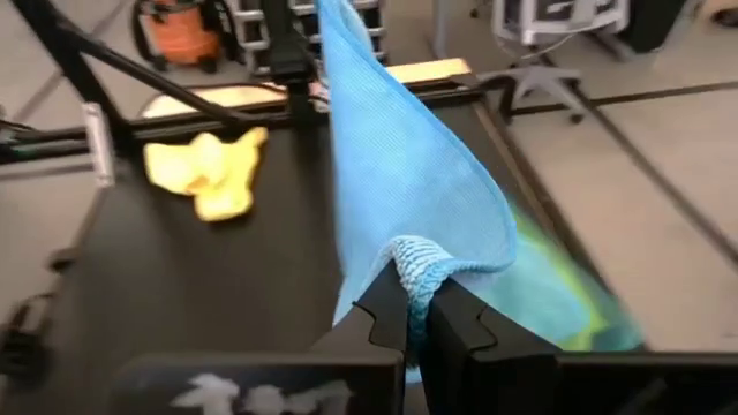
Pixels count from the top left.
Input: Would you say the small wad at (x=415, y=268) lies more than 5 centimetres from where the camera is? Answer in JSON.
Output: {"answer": true}
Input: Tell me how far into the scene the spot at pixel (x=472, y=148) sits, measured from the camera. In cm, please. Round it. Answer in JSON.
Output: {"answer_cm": 69}
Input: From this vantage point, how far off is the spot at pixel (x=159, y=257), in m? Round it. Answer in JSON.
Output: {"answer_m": 0.56}
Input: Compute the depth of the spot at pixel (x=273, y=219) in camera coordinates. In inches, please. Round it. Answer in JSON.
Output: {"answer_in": 24}
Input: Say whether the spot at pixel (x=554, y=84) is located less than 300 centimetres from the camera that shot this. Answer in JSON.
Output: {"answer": true}
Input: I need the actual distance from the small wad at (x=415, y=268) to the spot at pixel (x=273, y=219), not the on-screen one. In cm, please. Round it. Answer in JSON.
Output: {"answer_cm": 53}
